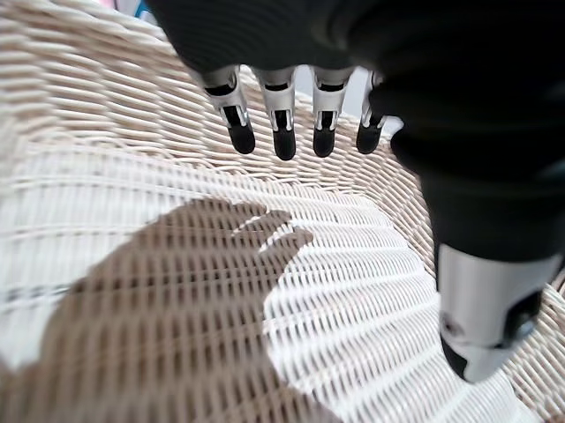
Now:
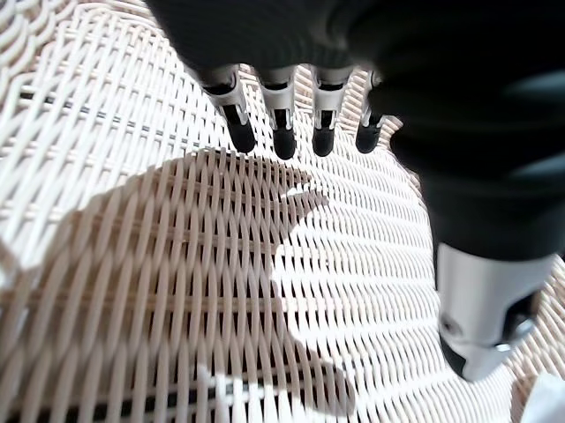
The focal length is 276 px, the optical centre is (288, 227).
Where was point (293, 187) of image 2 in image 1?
[281, 273]
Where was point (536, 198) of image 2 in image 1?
on the gripper
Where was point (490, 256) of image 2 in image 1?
on the gripper
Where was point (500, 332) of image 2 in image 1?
on the gripper
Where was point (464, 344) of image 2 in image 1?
on the gripper
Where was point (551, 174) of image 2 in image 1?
on the gripper
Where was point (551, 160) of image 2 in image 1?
on the gripper
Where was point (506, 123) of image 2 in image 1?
on the gripper
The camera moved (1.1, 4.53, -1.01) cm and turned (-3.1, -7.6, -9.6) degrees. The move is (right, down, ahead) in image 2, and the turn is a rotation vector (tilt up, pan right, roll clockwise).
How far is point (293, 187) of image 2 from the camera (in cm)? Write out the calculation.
Same point in image 1: (281, 273)
Lens distortion: small
With the camera's turn undone = (281, 273) rotated by (3.1, 7.6, 9.6) degrees = (311, 259)
Disparity in y = 259 − 187 = 72 px
Pixels from centre = 259 − 227 = 32 px
Depth = (focal length × move down − pixels from centre × move ahead) / disparity = (276 × 4.53 − 32 × (-1.01)) / 72 = (1250.28 − (-32.32)) / 72 = 1282.6 / 72 = 17.8 cm
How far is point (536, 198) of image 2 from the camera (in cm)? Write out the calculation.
Same point in image 1: it moves with the camera, so can't triangulate
Estimated depth ≈ 4.8 cm
